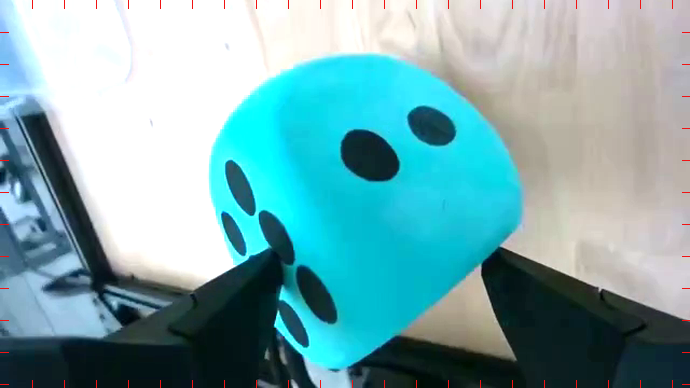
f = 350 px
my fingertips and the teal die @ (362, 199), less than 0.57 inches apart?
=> No.
